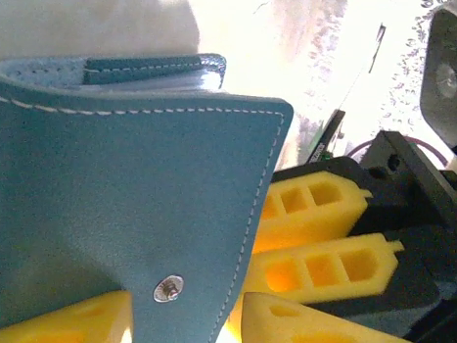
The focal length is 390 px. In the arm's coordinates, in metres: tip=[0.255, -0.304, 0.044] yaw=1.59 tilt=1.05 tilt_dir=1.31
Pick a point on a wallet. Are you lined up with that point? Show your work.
Wallet: pixel (124, 171)
Where the gripper would land, going straight down: (157, 294)
Gap right in the image ≈ -0.001 m
Gap up in the image ≈ 0.039 m
Image right, in the arm's axes = (cos(yaw), sin(yaw)) = (cos(1.59), sin(1.59)) = (-0.019, 1.000)
Image up, in the arm's axes = (-sin(yaw), cos(yaw)) = (-1.000, -0.019)
Move = gap right × image right + gap up × image up = -0.001 × (-0.019, 1.000) + 0.039 × (-1.000, -0.019) = (-0.039, -0.002) m
Goal = tip + move = (0.255, -0.304) + (-0.039, -0.002) = (0.216, -0.306) m
Distance to move = √((-0.039)² + (-0.002)²) = 0.039 m
Lined up (within 0.02 m)? 0.039 ≥ 0.02, so no
